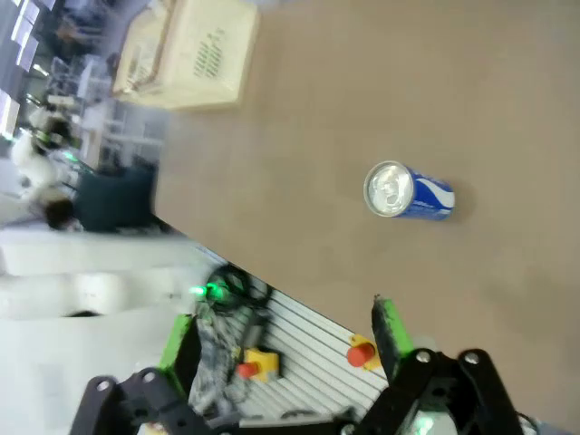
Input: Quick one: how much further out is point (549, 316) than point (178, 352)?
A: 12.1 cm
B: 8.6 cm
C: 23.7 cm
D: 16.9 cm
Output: D
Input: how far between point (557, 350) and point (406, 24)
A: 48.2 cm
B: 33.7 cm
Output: A
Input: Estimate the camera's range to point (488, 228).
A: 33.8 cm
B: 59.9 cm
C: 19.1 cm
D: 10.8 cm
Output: A
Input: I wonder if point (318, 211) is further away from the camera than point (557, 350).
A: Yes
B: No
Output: A
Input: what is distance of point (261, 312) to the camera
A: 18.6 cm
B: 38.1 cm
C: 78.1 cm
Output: C
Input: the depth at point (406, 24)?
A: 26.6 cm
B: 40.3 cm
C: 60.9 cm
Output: B
